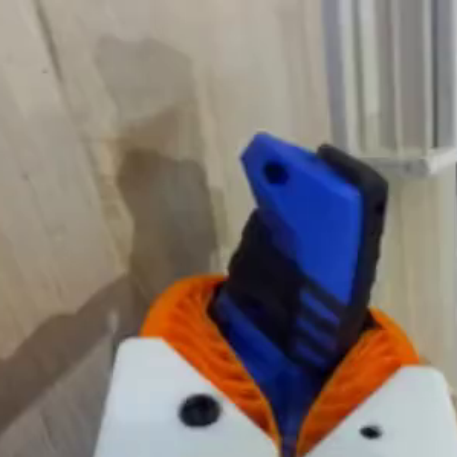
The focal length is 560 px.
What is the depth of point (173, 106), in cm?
21.5
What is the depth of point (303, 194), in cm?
16.5
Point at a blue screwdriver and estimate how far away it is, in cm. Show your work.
Position in the image: (301, 283)
Edges: (219, 289), (367, 317)
Size in the image = √((367 - 219)² + (317 - 289)²) = 151 px
True size ≈ 4.7 cm
Distance from the camera = focal length · true size / size in the image = 560 · 4.7 / 151 = 17.4 cm
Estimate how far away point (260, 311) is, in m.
0.173
